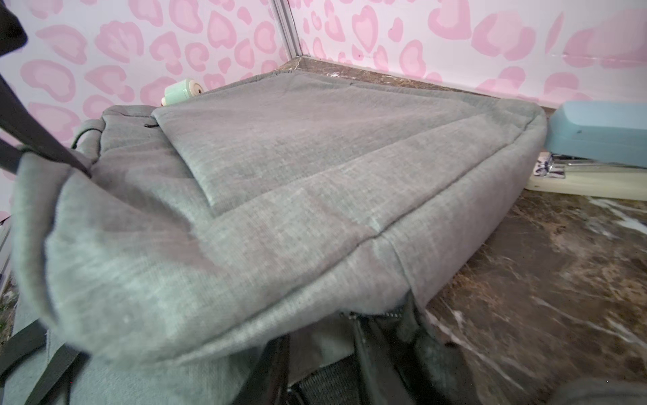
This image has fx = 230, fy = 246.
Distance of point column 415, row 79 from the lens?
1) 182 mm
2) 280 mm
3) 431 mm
3) 431 mm
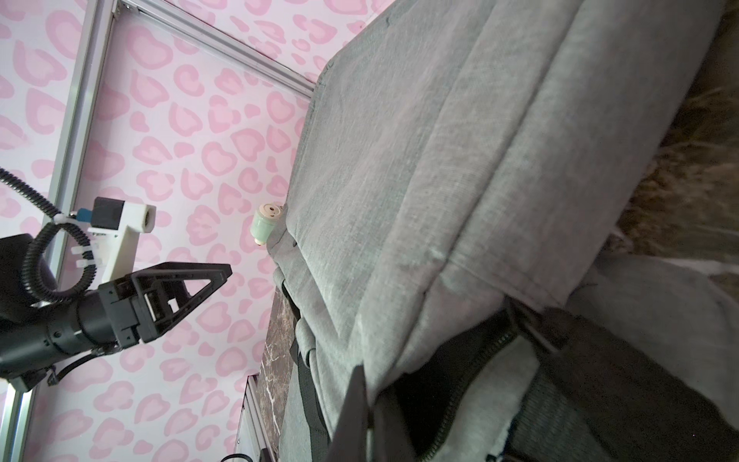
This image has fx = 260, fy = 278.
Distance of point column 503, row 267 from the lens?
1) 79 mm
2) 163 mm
1) 79 mm
